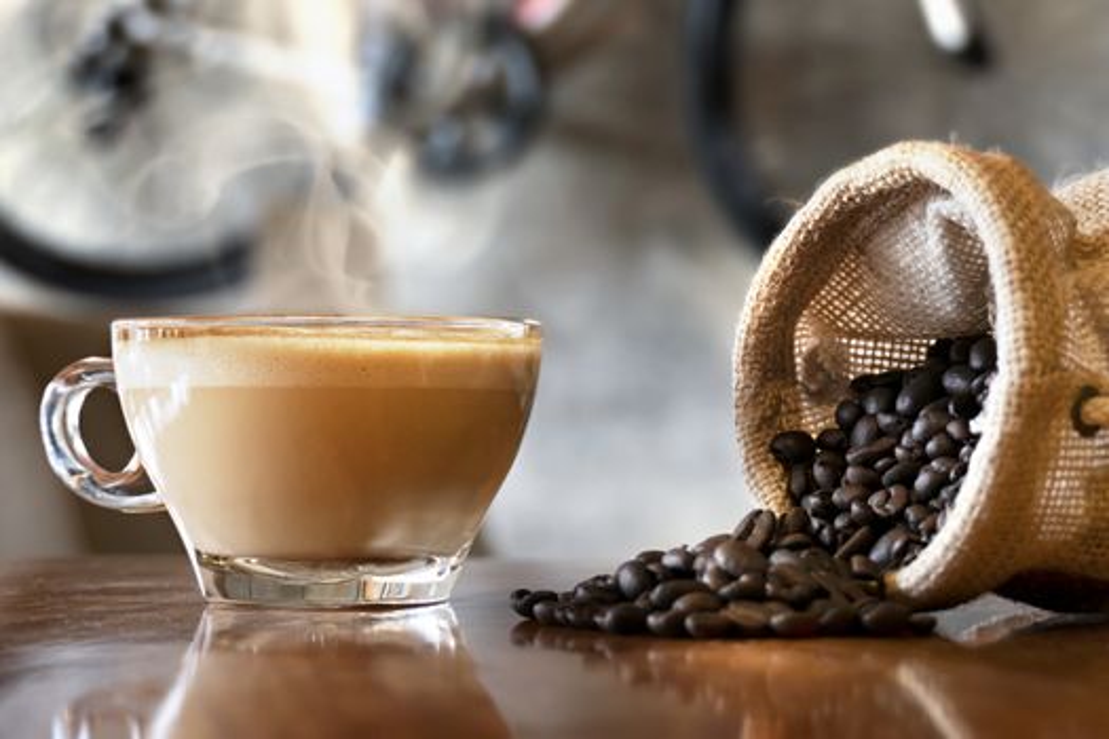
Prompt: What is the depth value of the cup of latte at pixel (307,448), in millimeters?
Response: ~587 mm

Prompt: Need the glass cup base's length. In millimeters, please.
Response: ~58 mm

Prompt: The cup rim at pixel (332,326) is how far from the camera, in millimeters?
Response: ~587 mm

